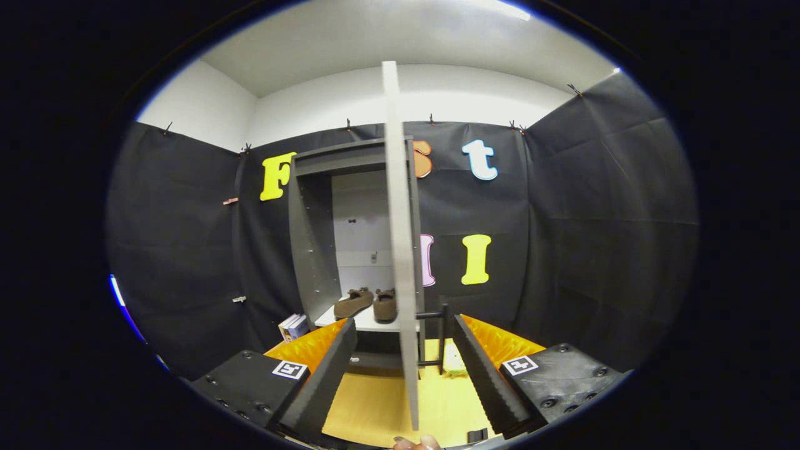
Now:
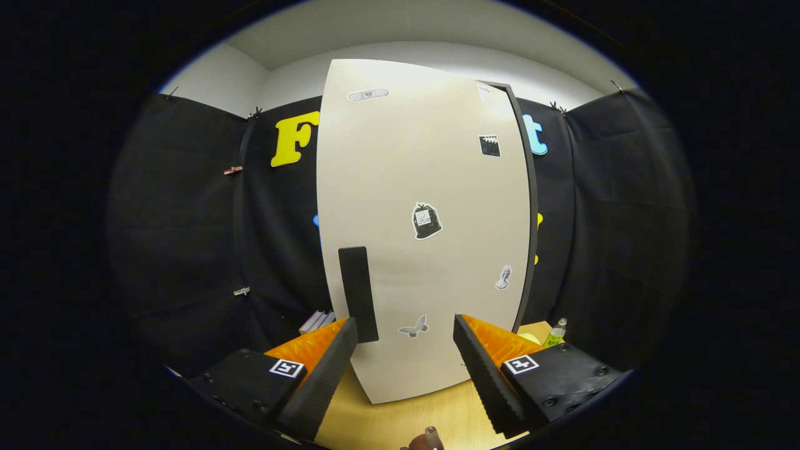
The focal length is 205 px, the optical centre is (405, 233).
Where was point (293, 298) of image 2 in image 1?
[280, 306]
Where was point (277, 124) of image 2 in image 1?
[264, 162]
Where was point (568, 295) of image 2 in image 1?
[525, 313]
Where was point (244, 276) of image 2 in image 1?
[242, 287]
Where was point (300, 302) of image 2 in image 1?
[286, 309]
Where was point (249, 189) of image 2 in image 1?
[244, 217]
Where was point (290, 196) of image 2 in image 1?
[276, 225]
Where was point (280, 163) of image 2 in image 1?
[267, 198]
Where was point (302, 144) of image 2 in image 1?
[283, 182]
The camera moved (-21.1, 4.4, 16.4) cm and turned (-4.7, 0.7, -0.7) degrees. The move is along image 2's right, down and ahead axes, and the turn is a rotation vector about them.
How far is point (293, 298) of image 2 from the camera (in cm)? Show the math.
In image 1: (280, 306)
Lens distortion: too large to triangulate
Depth by eye ≈ 79.3 cm
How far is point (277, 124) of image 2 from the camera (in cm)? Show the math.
In image 1: (264, 162)
Lens distortion: too large to triangulate
Depth by eye ≈ 70.6 cm
